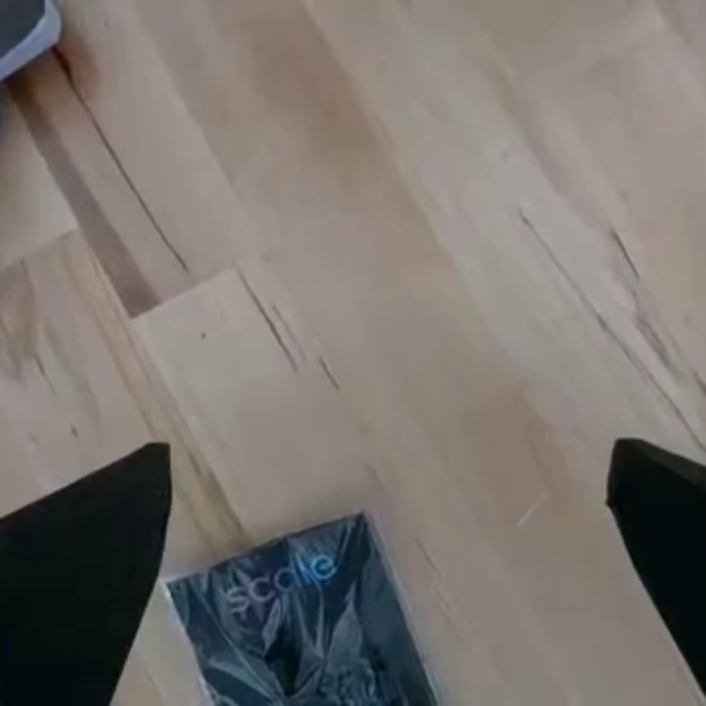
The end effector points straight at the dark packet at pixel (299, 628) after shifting 1.9 cm left and 7.3 cm down.
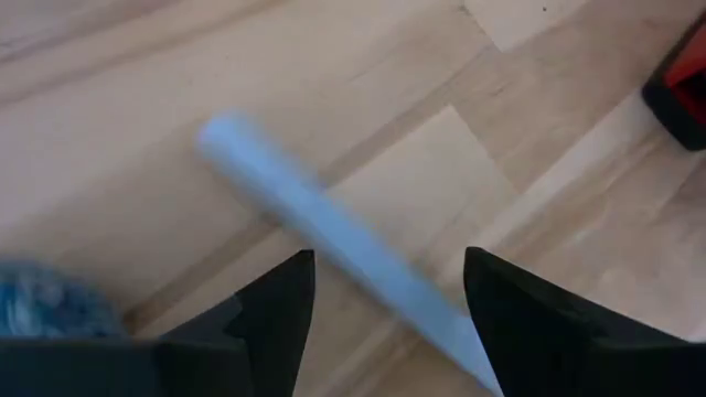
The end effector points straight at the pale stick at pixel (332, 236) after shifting 1.8 cm left and 0.5 cm up.
